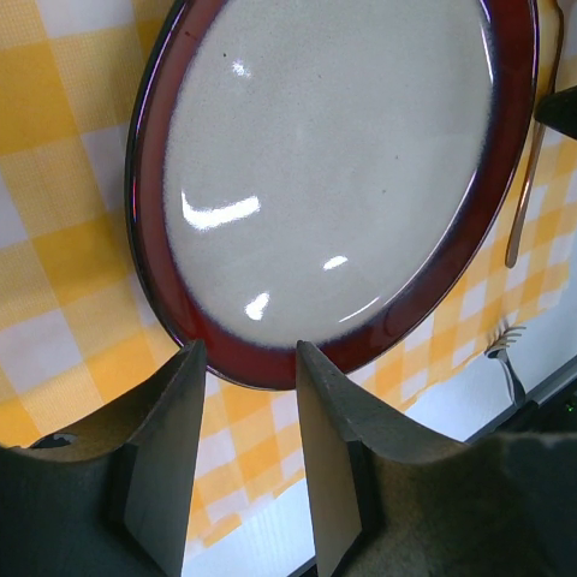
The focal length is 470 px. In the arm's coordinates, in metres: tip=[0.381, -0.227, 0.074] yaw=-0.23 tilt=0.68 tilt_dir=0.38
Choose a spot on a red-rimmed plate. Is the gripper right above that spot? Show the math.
Red-rimmed plate: at (325, 147)
Spot straight below the gripper: (191, 297)
Gap right in the picture ≈ 0.062 m
Gap up in the picture ≈ 0.048 m
Picture right, in the arm's axes = (cos(yaw), sin(yaw)) = (cos(-0.23), sin(-0.23)) = (0.974, -0.228)
Picture up, in the arm's axes = (-sin(yaw), cos(yaw)) = (0.228, 0.974)
Move = gap right × picture right + gap up × picture up = 0.062 × (0.974, -0.228) + 0.048 × (0.228, 0.974) = (0.071, 0.033) m
Target = tip + move = (0.381, -0.227) + (0.071, 0.033) = (0.452, -0.194) m
Distance to move = √(0.071² + 0.033²) = 0.078 m
Lined up (within 0.02 m)? 0.078 ≥ 0.02, so no
